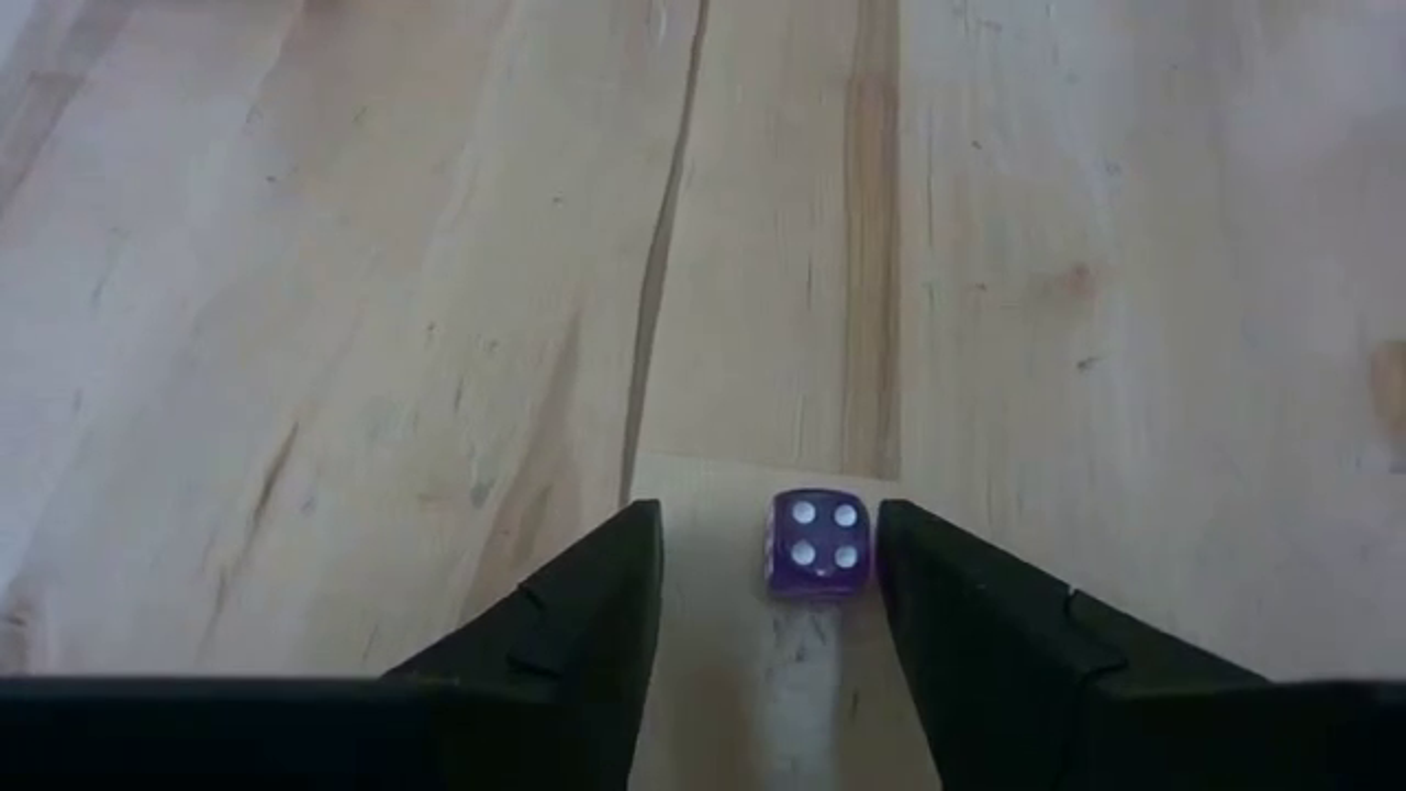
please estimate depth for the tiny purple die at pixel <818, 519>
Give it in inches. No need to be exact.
4
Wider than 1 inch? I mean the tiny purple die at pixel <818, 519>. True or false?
False
